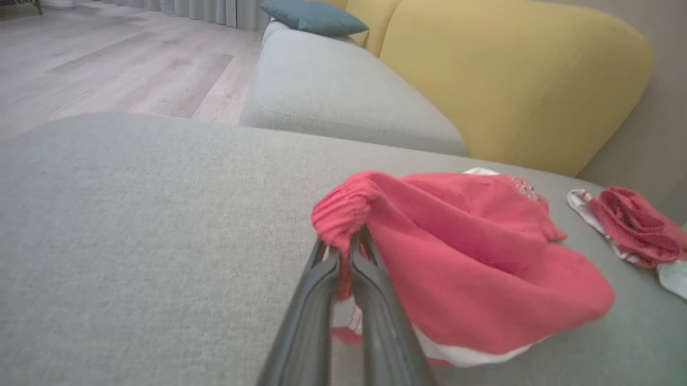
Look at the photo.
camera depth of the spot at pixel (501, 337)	5.0 in
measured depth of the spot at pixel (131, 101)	42.6 in
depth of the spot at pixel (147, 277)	6.5 in
